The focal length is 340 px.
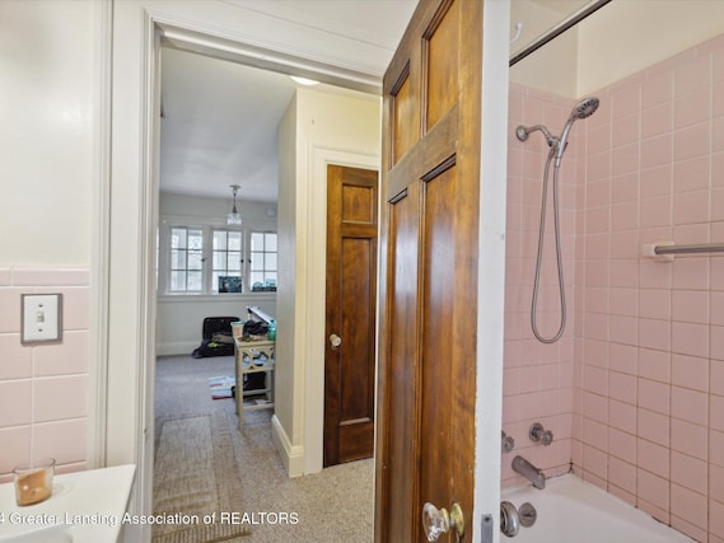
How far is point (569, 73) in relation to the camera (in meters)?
1.67

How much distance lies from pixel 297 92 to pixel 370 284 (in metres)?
1.45

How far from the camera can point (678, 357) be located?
1280 mm

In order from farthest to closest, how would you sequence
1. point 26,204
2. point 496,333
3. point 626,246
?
point 626,246 → point 26,204 → point 496,333

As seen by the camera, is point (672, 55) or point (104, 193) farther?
point (672, 55)

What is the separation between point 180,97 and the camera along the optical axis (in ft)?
8.79

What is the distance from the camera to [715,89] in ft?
3.88

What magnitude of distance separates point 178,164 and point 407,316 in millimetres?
4486

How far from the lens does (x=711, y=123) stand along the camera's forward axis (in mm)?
1195

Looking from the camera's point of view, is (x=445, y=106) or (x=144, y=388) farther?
(x=144, y=388)

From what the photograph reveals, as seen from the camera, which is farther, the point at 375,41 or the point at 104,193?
the point at 375,41

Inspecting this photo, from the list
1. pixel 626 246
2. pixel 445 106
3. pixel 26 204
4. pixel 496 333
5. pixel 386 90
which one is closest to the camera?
pixel 496 333

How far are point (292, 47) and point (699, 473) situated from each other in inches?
83.5

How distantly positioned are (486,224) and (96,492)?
43.5 inches

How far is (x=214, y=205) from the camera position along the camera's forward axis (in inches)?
246

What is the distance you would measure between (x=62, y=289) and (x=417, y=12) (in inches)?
47.8

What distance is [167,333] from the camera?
5.94m

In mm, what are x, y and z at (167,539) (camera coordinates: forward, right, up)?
(1807, -993, -1377)

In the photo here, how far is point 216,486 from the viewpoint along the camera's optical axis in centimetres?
226

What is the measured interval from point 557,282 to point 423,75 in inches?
49.5

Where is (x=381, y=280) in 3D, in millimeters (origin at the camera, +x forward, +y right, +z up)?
(1182, 69, -30)

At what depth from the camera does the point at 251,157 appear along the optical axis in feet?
13.2

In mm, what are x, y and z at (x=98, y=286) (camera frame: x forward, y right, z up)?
(981, -725, -42)
